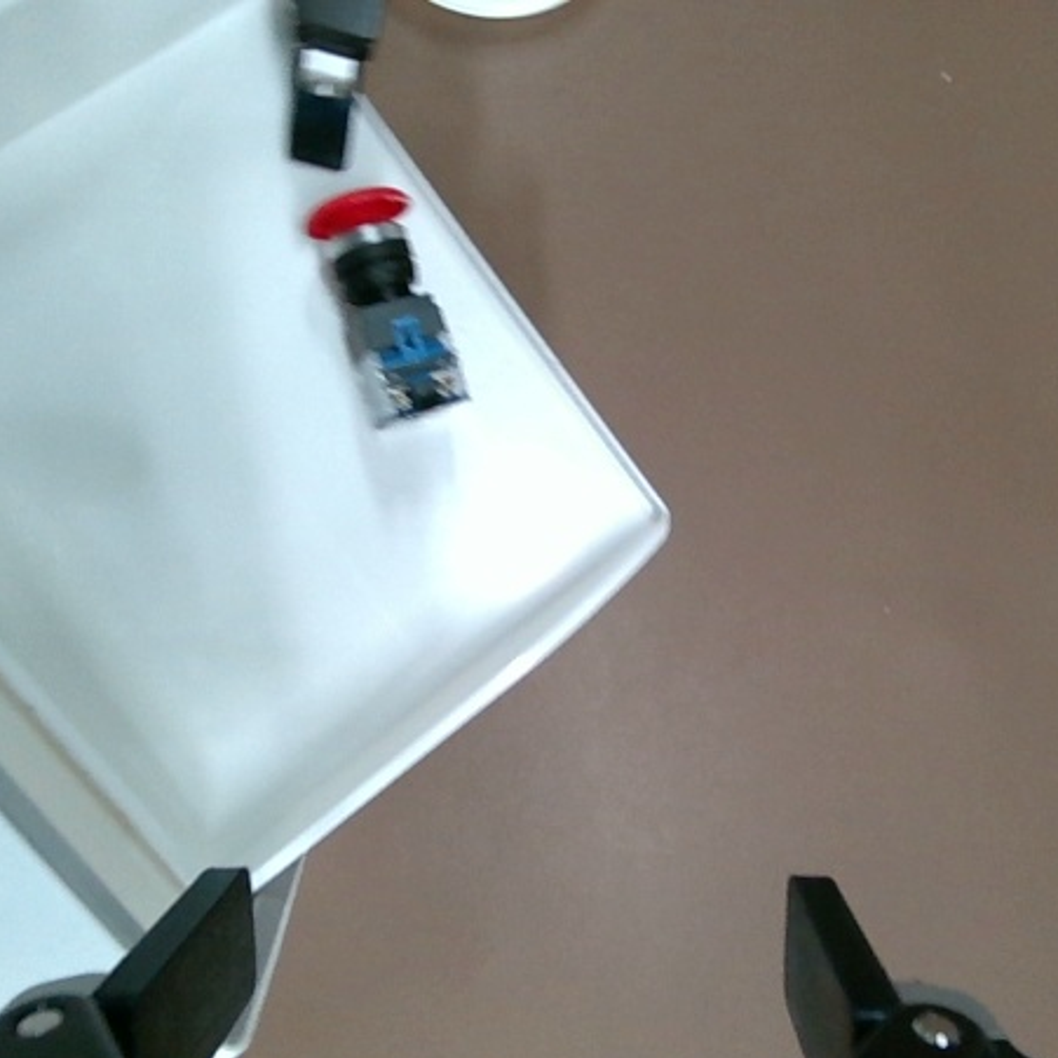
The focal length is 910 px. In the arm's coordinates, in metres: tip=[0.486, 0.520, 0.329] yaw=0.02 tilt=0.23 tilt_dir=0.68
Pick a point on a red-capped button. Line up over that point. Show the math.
Red-capped button: pixel (371, 205)
Where the gripper would land: (451, 692)
Gap right in the image ≈ -0.033 m
Gap up in the image ≈ 0.191 m
Image right, in the arm's axes = (cos(yaw), sin(yaw)) = (cos(0.02), sin(0.02)) = (1.000, 0.020)
Image up, in the arm's axes = (-sin(yaw), cos(yaw)) = (-0.020, 1.000)
Move = gap right * image right + gap up * image up = -0.033 * (1.000, 0.020) + 0.191 * (-0.020, 1.000) = (-0.037, 0.190) m
New position = tip + move = (0.486, 0.520) + (-0.037, 0.190) = (0.449, 0.710) m
Distance to move = sqrt((-0.037)^2 + 0.190^2) = 0.194 m
Lined up before moving (within 0.02 m)? 0.194 >= 0.02, so no
